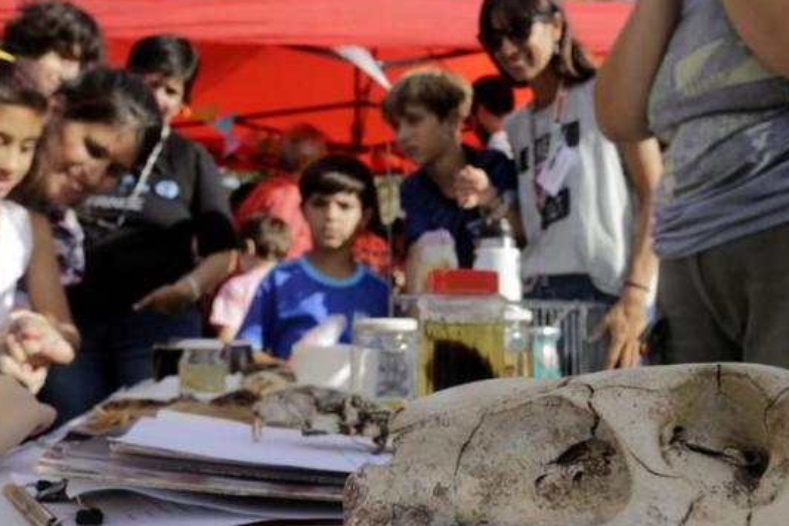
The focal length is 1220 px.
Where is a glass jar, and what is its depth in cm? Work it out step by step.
Position in the image: (461, 328)
Edges: (452, 386), (469, 269)
Size in pixels = √((469 − 452)² + (386 − 269)²) = 118 px
Physical size ≈ 10.9 cm
Depth = focal length × physical size ÷ size in pixels = 1220 × 10.9 ÷ 118 = 112.7 cm
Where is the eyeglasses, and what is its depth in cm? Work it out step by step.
Position in the image: (511, 31)
Edges: (480, 45), (553, 14)
Size in pixels = √((553 − 480)² + (45 − 14)²) = 79 px
Physical size ≈ 12.3 cm
Depth = focal length × physical size ÷ size in pixels = 1220 × 12.3 ÷ 79 = 189.9 cm
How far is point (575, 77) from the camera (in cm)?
193.7
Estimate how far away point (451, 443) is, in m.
0.640
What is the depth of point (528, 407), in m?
0.635
